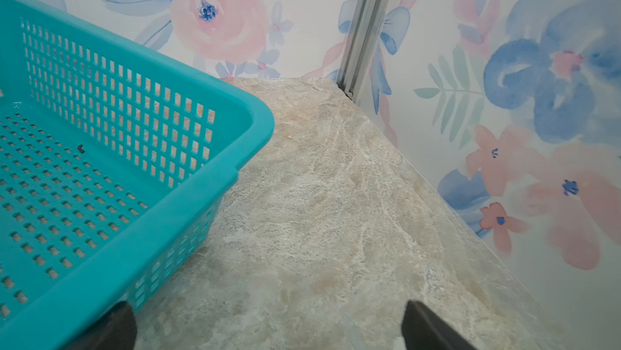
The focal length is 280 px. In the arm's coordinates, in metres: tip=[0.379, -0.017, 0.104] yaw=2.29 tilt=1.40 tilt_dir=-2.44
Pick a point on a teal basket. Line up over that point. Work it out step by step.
Teal basket: pixel (69, 149)
Going straight down, the gripper lands: below the image
Gap right in the image ≈ -0.195 m
Gap up in the image ≈ 0.177 m
Image right, in the arm's axes = (cos(yaw), sin(yaw)) = (cos(2.29), sin(2.29)) = (-0.659, 0.752)
Image up, in the arm's axes = (-sin(yaw), cos(yaw)) = (-0.752, -0.659)
Move = gap right · image right + gap up · image up = -0.195 · (-0.659, 0.752) + 0.177 · (-0.752, -0.659) = (-0.005, -0.263) m
Target = tip + move = (0.379, -0.017) + (-0.005, -0.263) = (0.374, -0.280) m
Length of the move = √((-0.005)² + (-0.263)²) = 0.263 m
Lined up before moving (within 0.02 m)? 0.263 ≥ 0.02, so no
